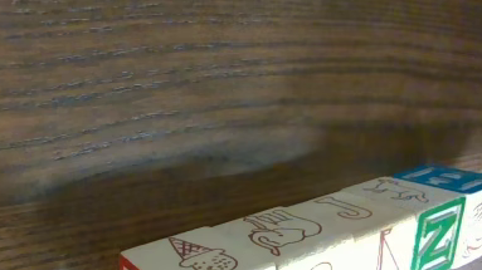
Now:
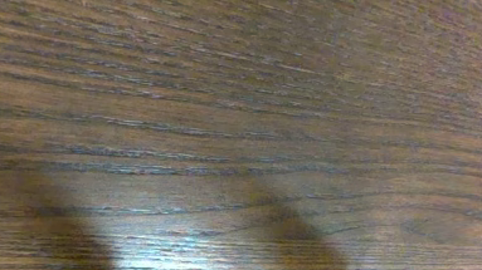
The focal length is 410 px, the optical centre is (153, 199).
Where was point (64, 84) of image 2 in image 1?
out of view
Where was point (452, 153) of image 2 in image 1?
[234, 51]
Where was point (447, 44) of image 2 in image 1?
out of view
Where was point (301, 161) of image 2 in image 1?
out of view
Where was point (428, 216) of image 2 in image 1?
[229, 136]
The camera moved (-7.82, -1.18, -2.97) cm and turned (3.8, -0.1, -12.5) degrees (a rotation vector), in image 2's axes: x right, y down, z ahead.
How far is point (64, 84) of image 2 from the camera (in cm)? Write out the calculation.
In image 1: out of view, so can't triangulate
Estimated depth ~ 8.4 cm
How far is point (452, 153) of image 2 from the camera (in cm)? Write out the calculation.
In image 1: (234, 51)
Lens distortion: small
With the camera's turn undone = (234, 51) rotated by (-3.8, 0.1, 12.5) degrees = (260, 101)
Disparity in x = 260 - 452 = -192 px
Pixels from centre = 260 - 153 = 107 px
Depth = (focal length * move right - pixels from centre * move ahead) / disparity = (410 * (-7.82) - 107 * (-2.97)) / (-192) = (-3206.2 - (-317.79)) / (-192) = -2888.41 / (-192) = 15.0 cm
